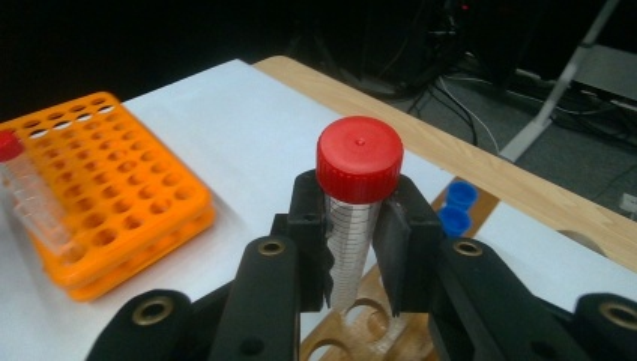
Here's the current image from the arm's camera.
Query: I need the actual distance from the orange rack @ 135,200 to the red cap @ 359,149, not the on-screen one.
A: 0.257 meters B: 0.560 meters
Result: A
Query: The red cap @ 359,149 width?
A: 0.032 meters B: 0.019 meters
Result: B
Query: So how far away from us is the red cap @ 359,149 in this picture?
A: 0.075 meters B: 0.130 meters C: 0.043 meters
Result: A
